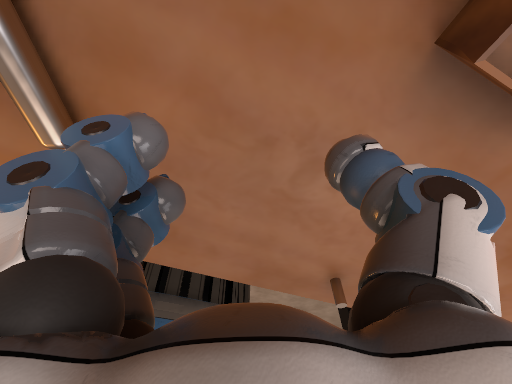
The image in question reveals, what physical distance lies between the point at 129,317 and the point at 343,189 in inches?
3.18

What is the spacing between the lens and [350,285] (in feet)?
1.047

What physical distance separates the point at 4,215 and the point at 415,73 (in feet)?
0.629

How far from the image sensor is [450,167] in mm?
202

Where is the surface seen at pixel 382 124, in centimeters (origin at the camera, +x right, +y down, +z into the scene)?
(8.4, -4.5, 17.7)

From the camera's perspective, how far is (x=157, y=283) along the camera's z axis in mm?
492

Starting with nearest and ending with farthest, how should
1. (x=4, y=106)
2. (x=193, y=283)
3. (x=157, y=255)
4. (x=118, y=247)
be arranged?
(x=118, y=247), (x=4, y=106), (x=157, y=255), (x=193, y=283)

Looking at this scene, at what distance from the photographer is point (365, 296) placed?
0.061 m

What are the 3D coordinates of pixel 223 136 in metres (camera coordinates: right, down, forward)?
(-0.022, -0.038, 0.181)

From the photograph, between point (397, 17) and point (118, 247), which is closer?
point (118, 247)

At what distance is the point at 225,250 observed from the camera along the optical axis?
26.8cm

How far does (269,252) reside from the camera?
0.272 meters

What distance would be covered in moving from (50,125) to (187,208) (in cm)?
10.8

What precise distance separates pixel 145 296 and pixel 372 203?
0.077 meters

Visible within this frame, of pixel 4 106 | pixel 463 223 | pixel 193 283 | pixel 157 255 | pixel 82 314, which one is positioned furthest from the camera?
pixel 193 283

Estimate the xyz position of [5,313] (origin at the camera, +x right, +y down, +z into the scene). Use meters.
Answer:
(-0.038, 0.019, 0.041)

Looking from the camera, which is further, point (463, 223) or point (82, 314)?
point (463, 223)

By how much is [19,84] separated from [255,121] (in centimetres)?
12.7

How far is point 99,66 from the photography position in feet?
0.492

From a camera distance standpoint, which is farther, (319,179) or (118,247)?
(319,179)

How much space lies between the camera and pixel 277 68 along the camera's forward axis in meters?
0.152

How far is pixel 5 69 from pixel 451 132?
0.262m

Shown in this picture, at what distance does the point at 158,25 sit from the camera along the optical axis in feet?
0.450
